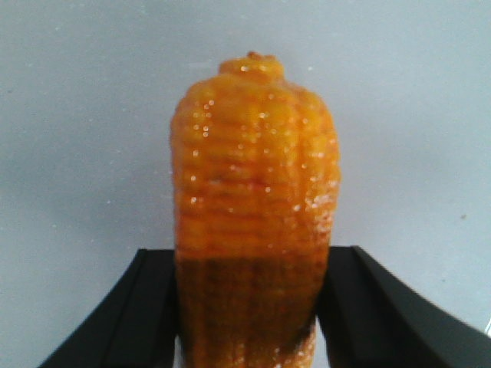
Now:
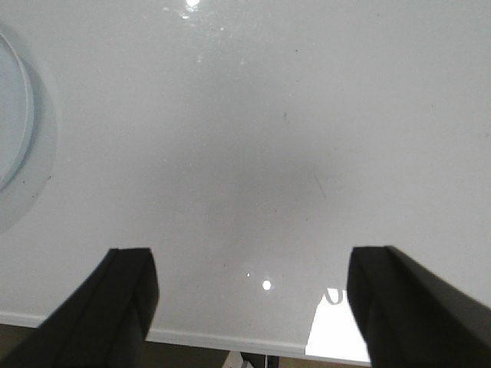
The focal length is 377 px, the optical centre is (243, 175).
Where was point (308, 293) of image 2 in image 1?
out of view
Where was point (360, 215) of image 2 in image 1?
out of view
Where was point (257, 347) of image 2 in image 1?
out of view
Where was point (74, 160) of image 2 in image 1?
out of view
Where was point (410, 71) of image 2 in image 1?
out of view
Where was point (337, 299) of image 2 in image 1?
out of view
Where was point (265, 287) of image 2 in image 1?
out of view
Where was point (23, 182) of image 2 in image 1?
out of view
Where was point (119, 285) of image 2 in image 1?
on the gripper
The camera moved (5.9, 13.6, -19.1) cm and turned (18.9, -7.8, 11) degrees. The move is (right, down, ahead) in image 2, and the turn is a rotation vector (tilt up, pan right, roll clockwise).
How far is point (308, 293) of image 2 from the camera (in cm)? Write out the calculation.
Match in image 1: out of view, so can't triangulate
Depth ≈ 28.2 cm
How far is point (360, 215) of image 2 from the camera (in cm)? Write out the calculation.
Match in image 1: out of view, so can't triangulate
Depth ≈ 28.4 cm
